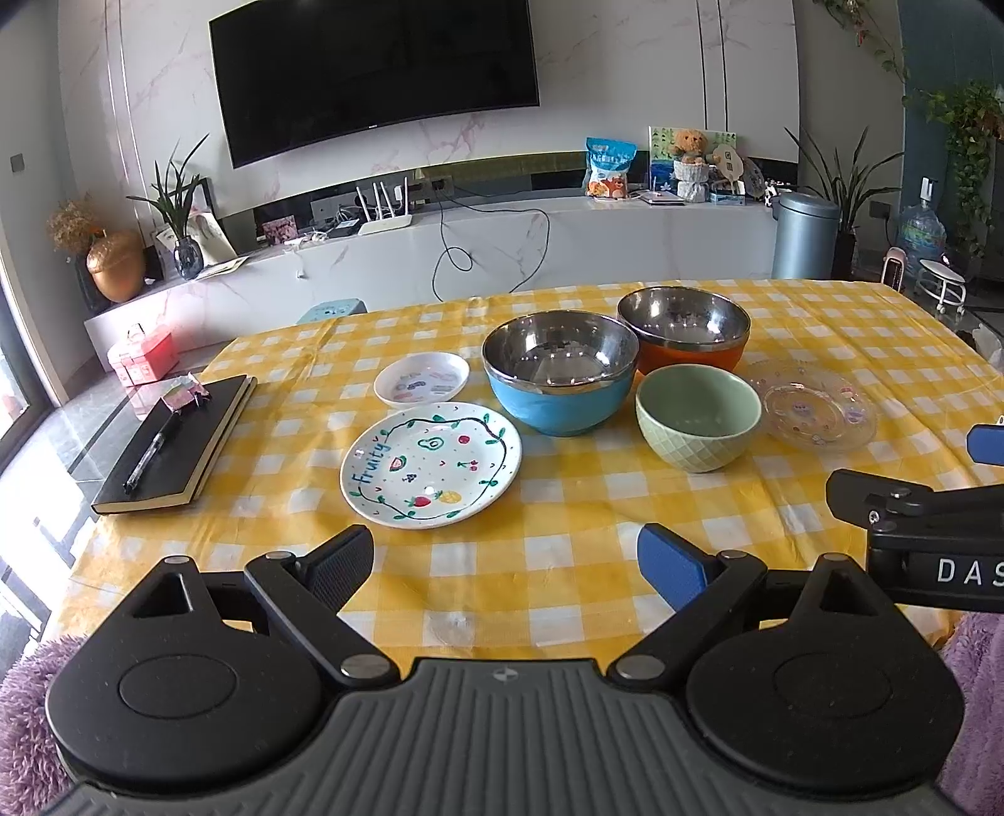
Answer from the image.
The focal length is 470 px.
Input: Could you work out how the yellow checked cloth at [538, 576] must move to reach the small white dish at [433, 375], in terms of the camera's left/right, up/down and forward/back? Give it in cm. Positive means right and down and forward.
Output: (-9.4, -14.2, 20.1)
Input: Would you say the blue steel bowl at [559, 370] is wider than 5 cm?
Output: Yes
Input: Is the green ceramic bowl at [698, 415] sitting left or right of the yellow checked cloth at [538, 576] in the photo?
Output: right
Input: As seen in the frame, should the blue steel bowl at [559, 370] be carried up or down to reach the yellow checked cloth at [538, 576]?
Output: down
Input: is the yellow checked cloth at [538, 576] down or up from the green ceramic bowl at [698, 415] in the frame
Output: down
